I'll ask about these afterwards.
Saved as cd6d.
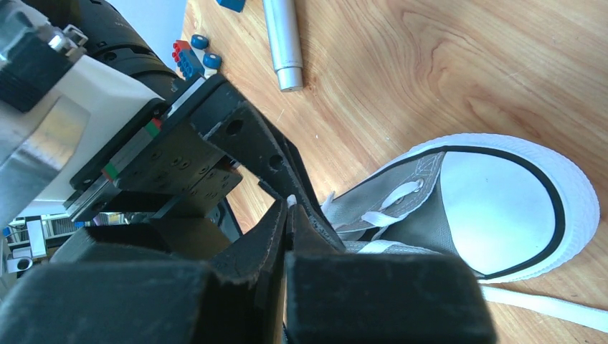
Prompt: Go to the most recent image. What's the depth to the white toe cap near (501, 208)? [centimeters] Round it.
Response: 15

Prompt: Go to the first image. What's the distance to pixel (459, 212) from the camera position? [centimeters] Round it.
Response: 17

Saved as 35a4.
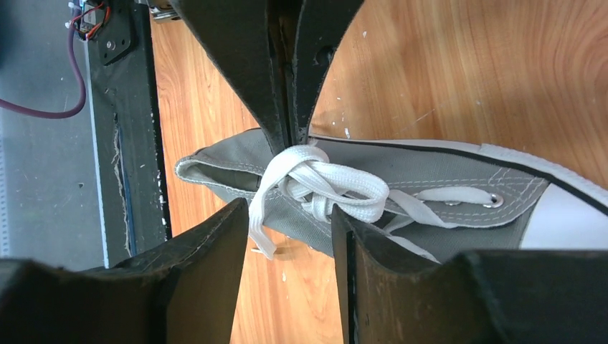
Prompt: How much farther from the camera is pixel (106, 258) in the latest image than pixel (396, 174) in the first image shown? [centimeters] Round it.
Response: 17

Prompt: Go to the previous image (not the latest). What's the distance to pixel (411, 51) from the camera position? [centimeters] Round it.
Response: 23

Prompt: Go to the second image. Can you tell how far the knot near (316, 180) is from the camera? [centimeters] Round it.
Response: 13

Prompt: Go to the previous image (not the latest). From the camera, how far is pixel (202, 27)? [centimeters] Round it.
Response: 54

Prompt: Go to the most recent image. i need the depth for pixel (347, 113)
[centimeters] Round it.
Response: 22

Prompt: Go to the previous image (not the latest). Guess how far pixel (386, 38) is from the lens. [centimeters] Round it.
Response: 24

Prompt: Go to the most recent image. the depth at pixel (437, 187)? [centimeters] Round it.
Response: 15

